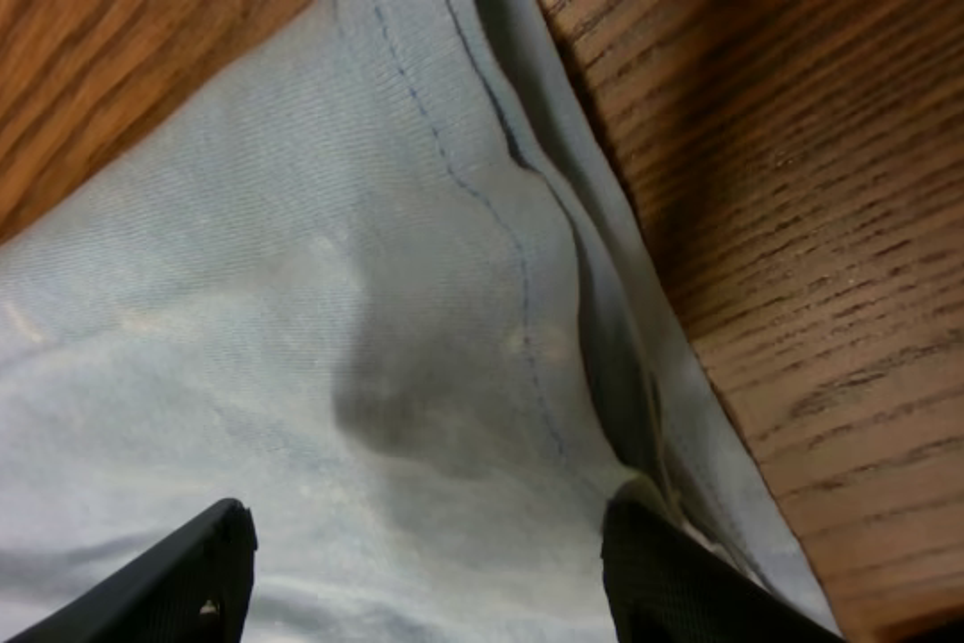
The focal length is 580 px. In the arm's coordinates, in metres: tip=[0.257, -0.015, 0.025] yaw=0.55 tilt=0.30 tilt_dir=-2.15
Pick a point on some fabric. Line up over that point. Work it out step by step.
Fabric: at (286, 327)
Spot straight below the gripper: (469, 405)
Offset right in the image ≈ -0.041 m
Offset up in the image ≈ 0.011 m
Image right, in the arm's axes = (cos(yaw), sin(yaw)) = (cos(0.55), sin(0.55)) = (0.853, 0.523)
Image up, in the arm's axes = (-sin(yaw), cos(yaw)) = (-0.523, 0.853)
Move = offset right × image right + offset up × image up = -0.041 × (0.853, 0.523) + 0.011 × (-0.523, 0.853) = (-0.041, -0.012) m
New position = tip + move = (0.257, -0.015) + (-0.041, -0.012) = (0.216, -0.027) m
Distance to move = √((-0.041)² + (-0.012)²) = 0.043 m
Lined up to begin with (within 0.02 m)? 0.043 ≥ 0.02, so no
